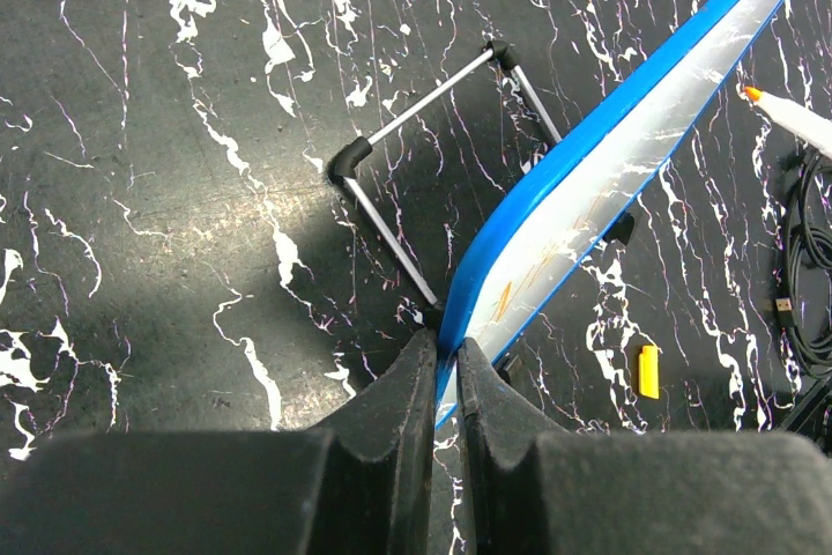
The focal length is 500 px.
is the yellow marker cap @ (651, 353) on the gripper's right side Yes
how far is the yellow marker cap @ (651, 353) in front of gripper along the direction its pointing 5.1 inches from the fingertips.
